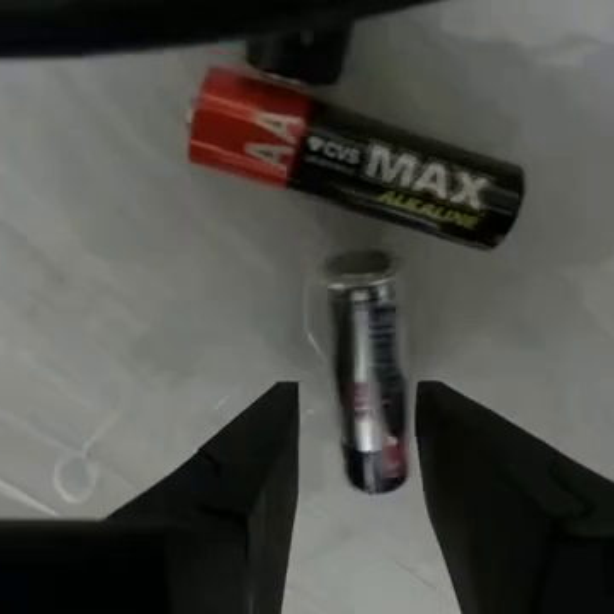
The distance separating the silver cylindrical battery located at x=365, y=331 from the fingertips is 2.5 centimeters.
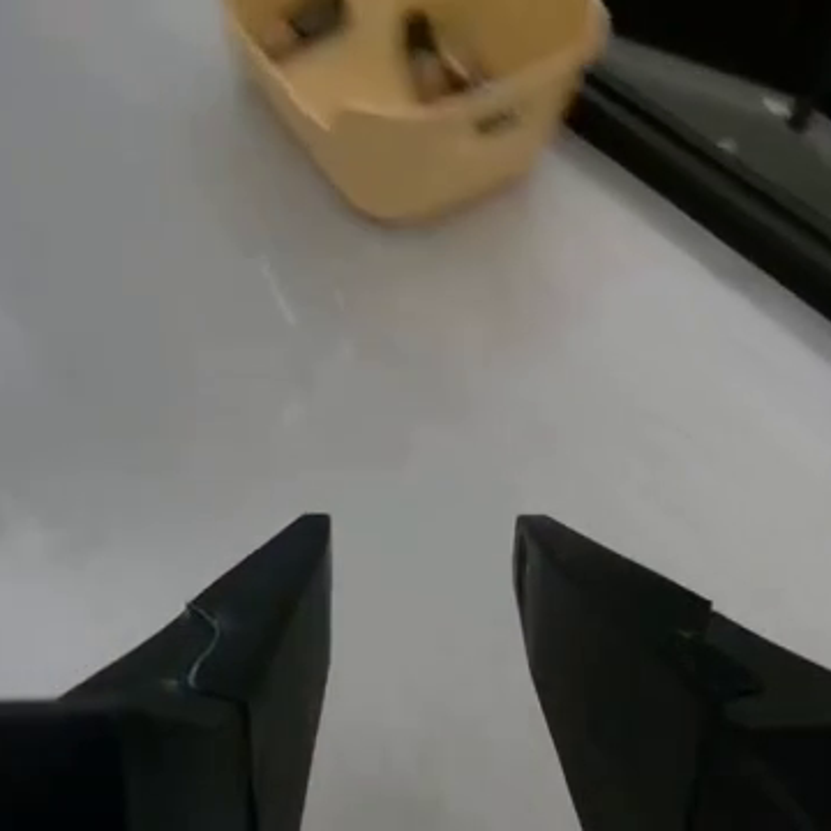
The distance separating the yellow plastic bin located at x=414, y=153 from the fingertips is 17.9 centimeters.
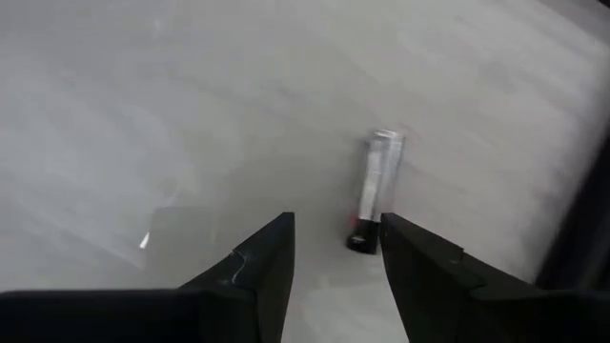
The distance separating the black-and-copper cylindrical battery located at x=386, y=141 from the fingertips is 5.1 centimeters.
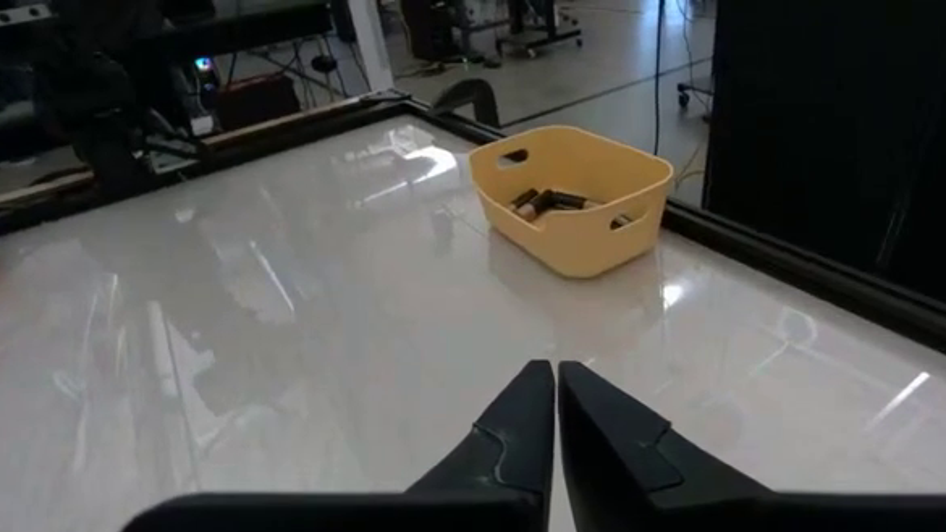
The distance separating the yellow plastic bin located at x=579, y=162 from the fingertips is 38.2 centimeters.
